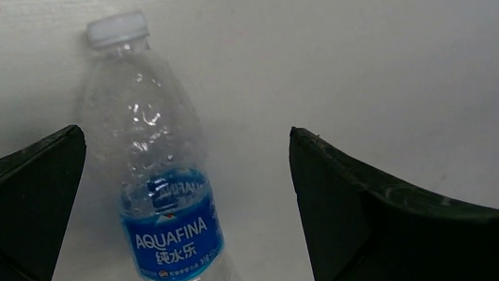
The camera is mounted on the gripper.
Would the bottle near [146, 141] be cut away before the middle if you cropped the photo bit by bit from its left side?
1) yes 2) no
1
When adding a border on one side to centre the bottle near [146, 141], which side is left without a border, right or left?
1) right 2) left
1
